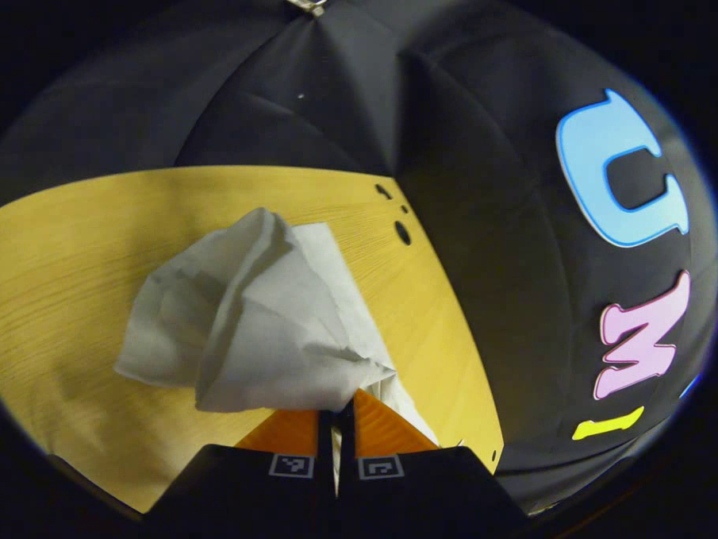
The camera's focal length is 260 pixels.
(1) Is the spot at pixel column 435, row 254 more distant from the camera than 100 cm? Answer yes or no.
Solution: no
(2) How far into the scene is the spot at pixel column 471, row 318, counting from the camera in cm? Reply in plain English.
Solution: The camera's distance to the spot at pixel column 471, row 318 comes out to 52.0 cm.
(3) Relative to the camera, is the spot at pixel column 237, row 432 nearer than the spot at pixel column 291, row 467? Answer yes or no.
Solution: no
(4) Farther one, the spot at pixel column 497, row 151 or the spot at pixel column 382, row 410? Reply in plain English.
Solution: Of the two, the spot at pixel column 497, row 151 and the spot at pixel column 382, row 410, the farther is the spot at pixel column 497, row 151.
